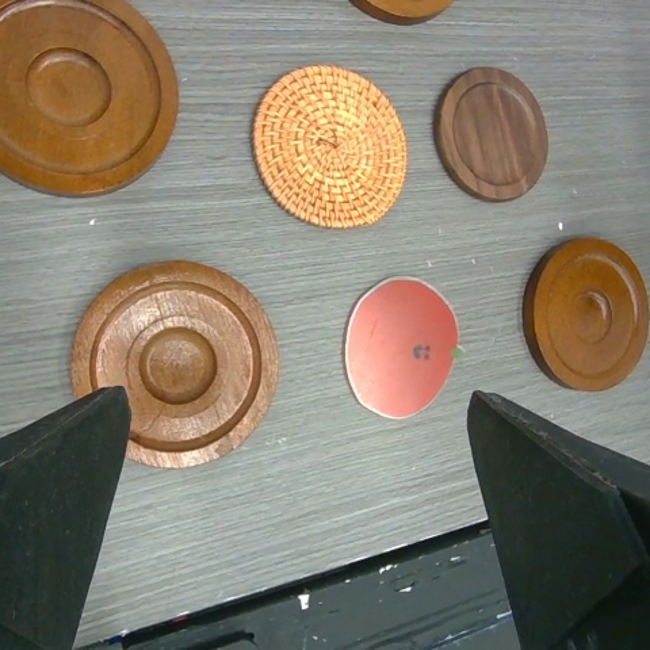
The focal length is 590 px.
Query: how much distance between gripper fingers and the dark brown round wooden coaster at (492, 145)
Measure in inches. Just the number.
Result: 11.9
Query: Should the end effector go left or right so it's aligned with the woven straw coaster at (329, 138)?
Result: right
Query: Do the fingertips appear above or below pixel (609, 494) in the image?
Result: above
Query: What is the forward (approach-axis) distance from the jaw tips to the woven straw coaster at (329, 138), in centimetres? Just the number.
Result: 22.5
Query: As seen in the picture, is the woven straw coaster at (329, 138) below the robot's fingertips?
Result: no
